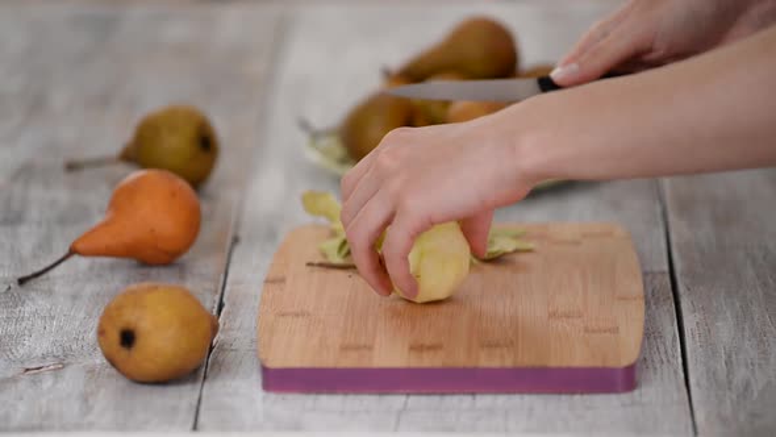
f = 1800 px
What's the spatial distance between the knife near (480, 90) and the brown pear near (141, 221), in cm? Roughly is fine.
28 cm

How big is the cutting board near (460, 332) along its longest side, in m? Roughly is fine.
0.26 m

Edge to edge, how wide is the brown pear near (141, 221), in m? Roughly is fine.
0.07 m

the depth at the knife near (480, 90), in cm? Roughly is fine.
138 cm

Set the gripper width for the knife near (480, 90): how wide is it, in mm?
16 mm

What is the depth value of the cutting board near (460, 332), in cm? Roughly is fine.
123 cm

